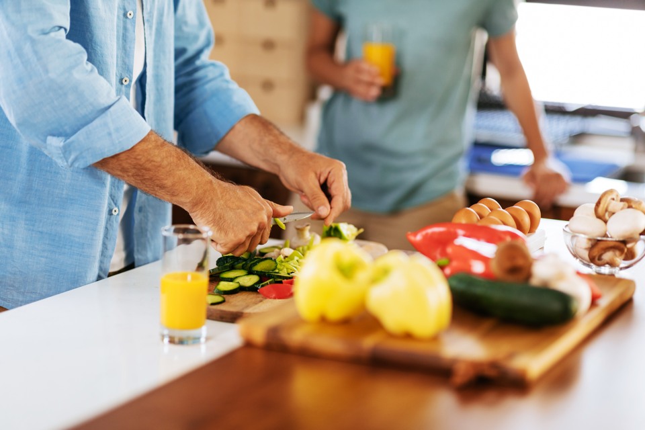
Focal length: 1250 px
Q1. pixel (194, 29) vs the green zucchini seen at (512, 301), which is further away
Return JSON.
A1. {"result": "pixel (194, 29)"}

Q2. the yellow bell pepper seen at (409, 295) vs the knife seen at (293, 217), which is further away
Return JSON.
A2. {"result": "knife"}

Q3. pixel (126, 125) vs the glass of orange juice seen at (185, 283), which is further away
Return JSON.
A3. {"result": "pixel (126, 125)"}

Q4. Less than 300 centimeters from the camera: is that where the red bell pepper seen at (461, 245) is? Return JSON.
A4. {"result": true}

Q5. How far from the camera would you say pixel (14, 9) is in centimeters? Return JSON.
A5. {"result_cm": 174}

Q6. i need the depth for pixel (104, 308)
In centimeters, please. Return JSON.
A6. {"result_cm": 170}

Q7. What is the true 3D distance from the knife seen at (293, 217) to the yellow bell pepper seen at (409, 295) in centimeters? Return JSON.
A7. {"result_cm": 60}

